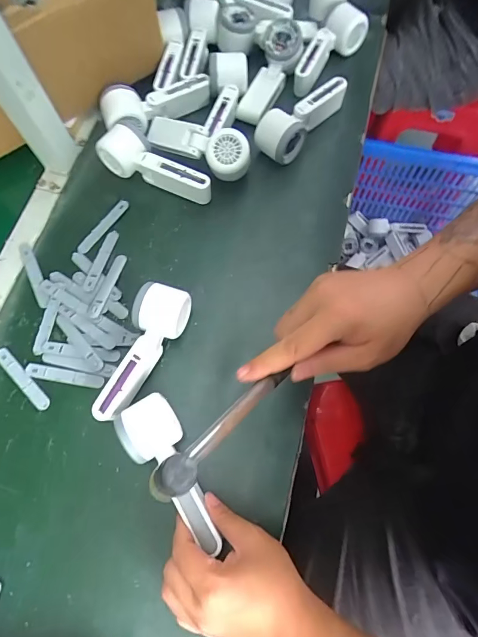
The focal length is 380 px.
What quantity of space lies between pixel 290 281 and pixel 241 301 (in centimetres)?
7.3

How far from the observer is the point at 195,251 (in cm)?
52.1

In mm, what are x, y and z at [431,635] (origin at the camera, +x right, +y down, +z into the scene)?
(213, 352, 419)

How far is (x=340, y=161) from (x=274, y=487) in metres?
0.472

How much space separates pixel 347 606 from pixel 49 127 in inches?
27.70

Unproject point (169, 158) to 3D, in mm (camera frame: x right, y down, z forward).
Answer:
(-96, -219, 521)

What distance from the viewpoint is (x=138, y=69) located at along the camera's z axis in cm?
71.6

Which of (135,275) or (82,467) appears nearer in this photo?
(82,467)

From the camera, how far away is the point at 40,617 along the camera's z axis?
38.2 cm

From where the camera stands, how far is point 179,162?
522mm

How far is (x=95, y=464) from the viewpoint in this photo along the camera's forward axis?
429 mm

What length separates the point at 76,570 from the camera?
15.62 inches

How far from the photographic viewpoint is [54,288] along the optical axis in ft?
1.615

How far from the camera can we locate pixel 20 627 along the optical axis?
37.8 cm

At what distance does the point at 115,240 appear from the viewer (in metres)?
0.519

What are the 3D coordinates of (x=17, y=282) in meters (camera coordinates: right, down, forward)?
(-0.294, -0.047, 0.502)

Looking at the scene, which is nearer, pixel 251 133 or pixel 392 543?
pixel 392 543

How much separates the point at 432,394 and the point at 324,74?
0.553 m

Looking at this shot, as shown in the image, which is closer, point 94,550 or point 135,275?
point 94,550

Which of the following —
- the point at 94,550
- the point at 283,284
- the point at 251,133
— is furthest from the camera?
the point at 251,133

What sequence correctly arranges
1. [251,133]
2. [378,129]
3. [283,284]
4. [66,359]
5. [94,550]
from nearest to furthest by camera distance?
1. [94,550]
2. [66,359]
3. [283,284]
4. [251,133]
5. [378,129]

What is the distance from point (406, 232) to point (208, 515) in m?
1.130

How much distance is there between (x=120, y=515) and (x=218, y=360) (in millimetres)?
202
